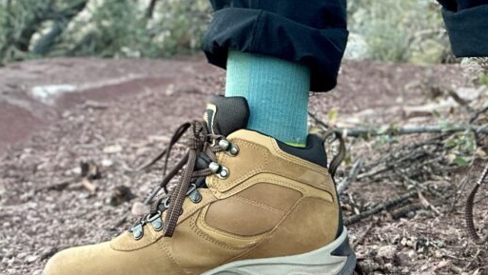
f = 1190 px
Tell me how far into the scene the teal crew sock at (271, 94) sits, measured from the camera. A rough figure will do.
1165 millimetres
Tell me how far into the scene the white midsole at (239, 273) sits, measured from the camera. A rough figure will do.
1156 millimetres
Tell me how far into the scene the point at (302, 229) sits, measured from the camera. A rough figure will do.
1153 millimetres
Tell me how far into the scene the point at (271, 24) sits, measured from the camera. A rough figure will do.
1145 millimetres
